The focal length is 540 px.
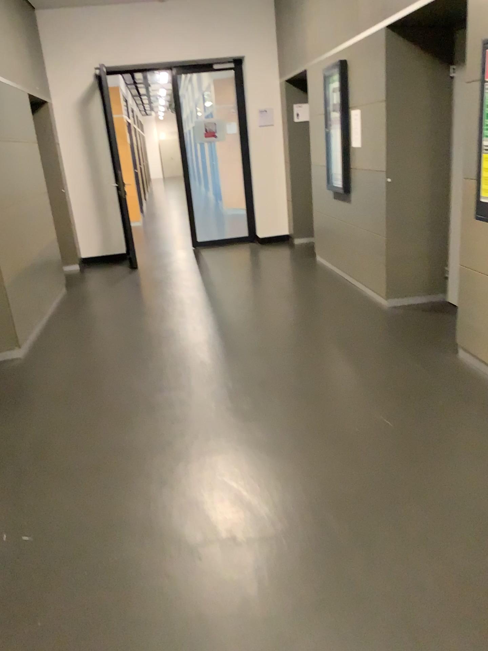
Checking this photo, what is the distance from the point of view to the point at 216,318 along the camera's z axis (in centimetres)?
464

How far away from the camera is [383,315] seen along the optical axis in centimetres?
438

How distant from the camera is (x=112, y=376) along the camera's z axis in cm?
369

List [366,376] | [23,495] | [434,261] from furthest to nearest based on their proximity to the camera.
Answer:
[434,261], [366,376], [23,495]

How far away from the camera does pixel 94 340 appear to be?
4414 mm

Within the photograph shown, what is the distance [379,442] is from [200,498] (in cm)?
90

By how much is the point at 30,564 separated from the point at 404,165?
3.59 m

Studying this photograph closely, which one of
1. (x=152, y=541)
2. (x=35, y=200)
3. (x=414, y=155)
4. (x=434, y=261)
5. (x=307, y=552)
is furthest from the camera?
(x=35, y=200)

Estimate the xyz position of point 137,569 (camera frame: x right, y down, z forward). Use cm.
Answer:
(-38, 90, 194)

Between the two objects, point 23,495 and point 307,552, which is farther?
point 23,495

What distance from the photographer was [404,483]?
226cm

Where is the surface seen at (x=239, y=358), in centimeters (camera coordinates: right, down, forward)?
(-3, 28, 376)

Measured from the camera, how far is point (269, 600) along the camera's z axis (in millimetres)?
1760

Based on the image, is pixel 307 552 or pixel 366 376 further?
pixel 366 376

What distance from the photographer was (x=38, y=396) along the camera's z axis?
348cm

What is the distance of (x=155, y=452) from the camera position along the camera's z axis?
106 inches

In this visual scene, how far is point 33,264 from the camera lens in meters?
4.62

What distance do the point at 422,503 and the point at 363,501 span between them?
0.74 ft

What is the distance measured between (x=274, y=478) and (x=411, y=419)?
2.76ft

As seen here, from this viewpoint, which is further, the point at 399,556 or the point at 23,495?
the point at 23,495

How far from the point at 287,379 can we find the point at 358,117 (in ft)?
8.16

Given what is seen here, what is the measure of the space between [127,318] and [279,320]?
1427mm

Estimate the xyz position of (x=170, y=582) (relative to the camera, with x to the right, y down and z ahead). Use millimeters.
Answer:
(-252, 916, 1872)
